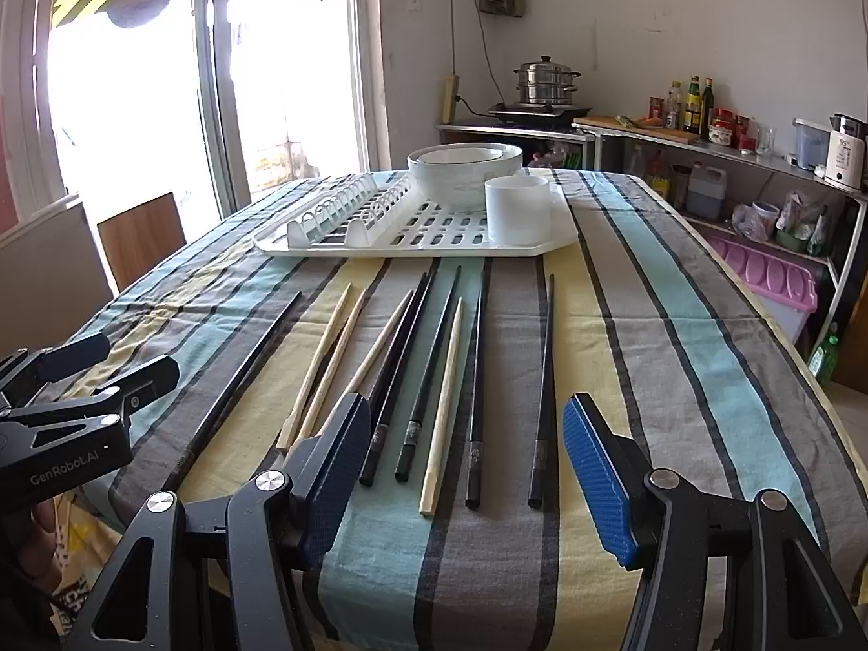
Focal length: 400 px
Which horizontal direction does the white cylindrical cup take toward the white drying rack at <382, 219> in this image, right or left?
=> Left
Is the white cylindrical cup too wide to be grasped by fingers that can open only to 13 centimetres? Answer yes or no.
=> No
